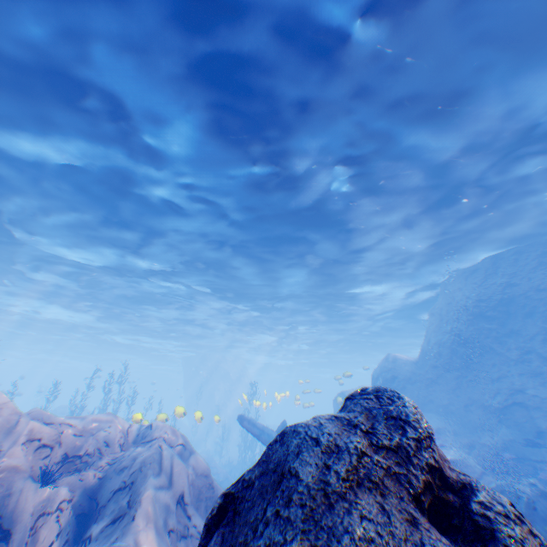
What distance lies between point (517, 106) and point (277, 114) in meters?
7.00

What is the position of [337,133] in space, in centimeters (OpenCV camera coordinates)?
(207, -455, 890)

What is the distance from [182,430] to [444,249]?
37.9 m

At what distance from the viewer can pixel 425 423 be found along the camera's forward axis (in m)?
2.11

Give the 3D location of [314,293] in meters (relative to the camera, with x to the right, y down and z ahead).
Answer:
(3.16, 1.53, 20.86)

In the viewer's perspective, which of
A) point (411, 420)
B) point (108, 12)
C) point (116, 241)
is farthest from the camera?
point (116, 241)

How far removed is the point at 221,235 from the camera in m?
14.3

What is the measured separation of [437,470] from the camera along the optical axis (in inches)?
74.6

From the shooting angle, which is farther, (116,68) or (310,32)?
(116,68)

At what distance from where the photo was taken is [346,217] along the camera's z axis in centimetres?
1268

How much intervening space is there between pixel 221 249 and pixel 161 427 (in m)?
9.22

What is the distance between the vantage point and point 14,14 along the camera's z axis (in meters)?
6.40

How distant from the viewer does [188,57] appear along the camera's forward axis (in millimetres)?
7094

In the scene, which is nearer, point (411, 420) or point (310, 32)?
point (411, 420)

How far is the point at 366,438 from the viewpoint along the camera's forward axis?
1.92 meters

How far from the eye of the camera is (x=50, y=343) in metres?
40.6

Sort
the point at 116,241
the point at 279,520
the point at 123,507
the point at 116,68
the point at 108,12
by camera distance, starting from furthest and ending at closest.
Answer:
the point at 116,241 → the point at 116,68 → the point at 108,12 → the point at 123,507 → the point at 279,520

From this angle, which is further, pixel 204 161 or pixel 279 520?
pixel 204 161

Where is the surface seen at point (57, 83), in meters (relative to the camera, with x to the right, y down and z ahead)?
(-6.12, -5.39, 7.75)

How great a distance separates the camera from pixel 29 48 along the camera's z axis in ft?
23.0

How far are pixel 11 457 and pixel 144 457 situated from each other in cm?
257

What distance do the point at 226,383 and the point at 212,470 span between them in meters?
21.2

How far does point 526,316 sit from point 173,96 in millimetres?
18556
